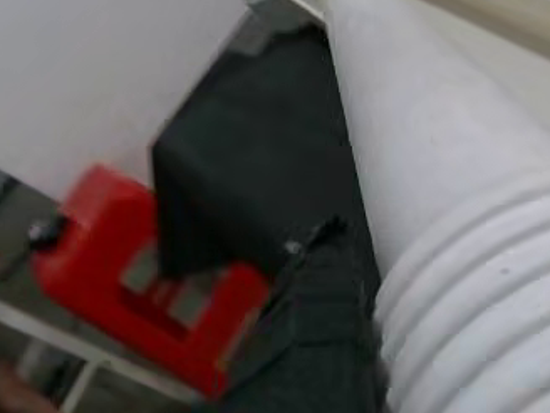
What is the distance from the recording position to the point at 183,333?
124.2 centimetres

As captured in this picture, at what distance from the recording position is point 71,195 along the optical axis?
1.20 meters

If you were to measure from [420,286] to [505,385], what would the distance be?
18mm

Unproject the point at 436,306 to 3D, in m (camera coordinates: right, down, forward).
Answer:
(0.019, 0.012, 0.078)

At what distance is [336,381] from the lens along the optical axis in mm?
76

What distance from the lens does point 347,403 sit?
73 mm

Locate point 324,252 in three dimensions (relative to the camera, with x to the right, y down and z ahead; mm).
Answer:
(7, 7, 103)

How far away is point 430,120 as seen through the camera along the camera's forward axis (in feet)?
0.39

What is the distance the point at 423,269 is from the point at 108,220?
3.395ft

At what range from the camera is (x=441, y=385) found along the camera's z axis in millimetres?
72

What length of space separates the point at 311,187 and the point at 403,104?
186 millimetres

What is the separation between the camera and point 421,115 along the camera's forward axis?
0.406 ft

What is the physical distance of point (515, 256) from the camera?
7.6 centimetres

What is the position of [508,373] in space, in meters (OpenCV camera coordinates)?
(0.024, 0.017, 0.067)

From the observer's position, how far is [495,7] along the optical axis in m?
0.24
